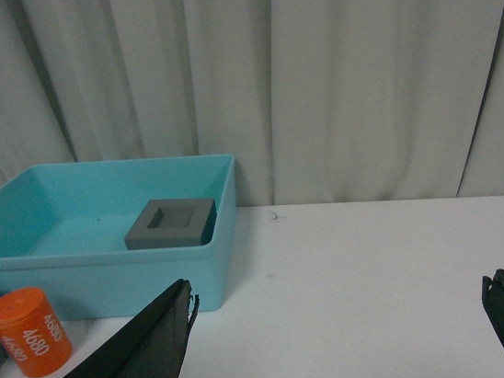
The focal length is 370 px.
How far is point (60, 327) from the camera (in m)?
0.371
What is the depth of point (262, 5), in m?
0.471
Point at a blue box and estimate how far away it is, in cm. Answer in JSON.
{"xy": [68, 214], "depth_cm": 60.4}
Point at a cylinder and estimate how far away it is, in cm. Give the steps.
Location: (33, 337)
Opposite edges: (9, 293), (52, 372)
Apparent size = sqrt((52 - 9)^2 + (372 - 293)^2) = 90 px
Actual size: about 9.0 cm
Distance = focal length * actual size / apparent size = 370 * 9.0 / 90 = 37.0 cm
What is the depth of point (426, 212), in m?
0.605
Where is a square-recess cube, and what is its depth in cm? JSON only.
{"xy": [168, 223], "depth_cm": 46.5}
